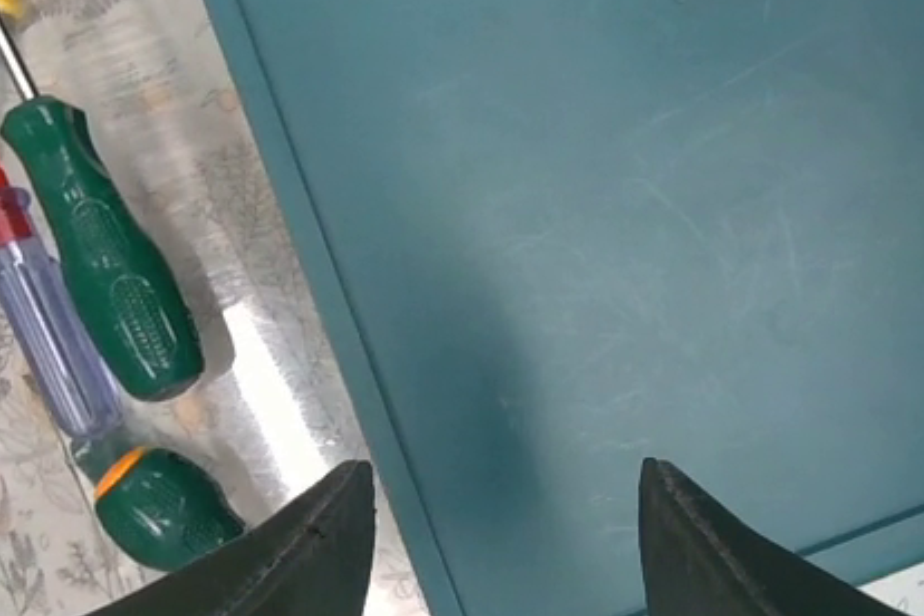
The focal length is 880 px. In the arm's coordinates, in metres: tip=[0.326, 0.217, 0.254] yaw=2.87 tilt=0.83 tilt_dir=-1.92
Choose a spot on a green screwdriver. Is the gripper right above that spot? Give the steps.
Green screwdriver: at (139, 322)
Going straight down, the gripper lands at: (482, 427)
Gap right in the picture ≈ -0.102 m
Gap up in the picture ≈ 0.028 m
Picture right, in the arm's axes = (cos(yaw), sin(yaw)) = (cos(2.87), sin(2.87)) = (-0.963, 0.268)
Picture up, in the arm's axes = (-sin(yaw), cos(yaw)) = (-0.268, -0.963)
Move = gap right × picture right + gap up × picture up = -0.102 × (-0.963, 0.268) + 0.028 × (-0.268, -0.963) = (0.091, -0.054) m
Target = tip + move = (0.326, 0.217) + (0.091, -0.054) = (0.417, 0.163) m
Distance to move = √(0.091² + (-0.054)²) = 0.106 m
Lined up (within 0.02 m)? 0.106 ≥ 0.02, so no
